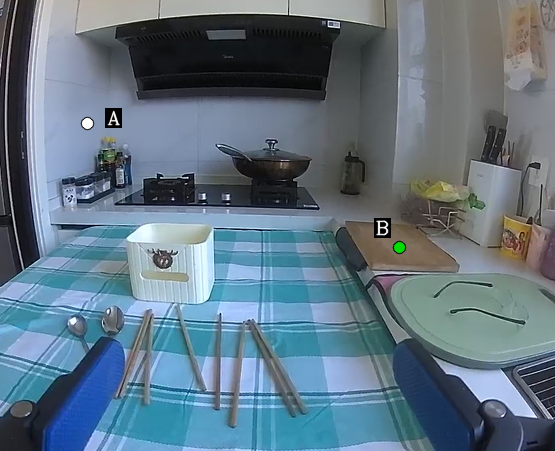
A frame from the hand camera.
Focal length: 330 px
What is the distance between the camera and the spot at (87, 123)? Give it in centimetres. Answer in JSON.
{"estimate_cm": 124.6}
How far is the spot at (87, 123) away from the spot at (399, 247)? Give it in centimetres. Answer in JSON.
{"estimate_cm": 135.3}
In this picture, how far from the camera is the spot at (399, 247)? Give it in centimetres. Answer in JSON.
{"estimate_cm": 73.7}
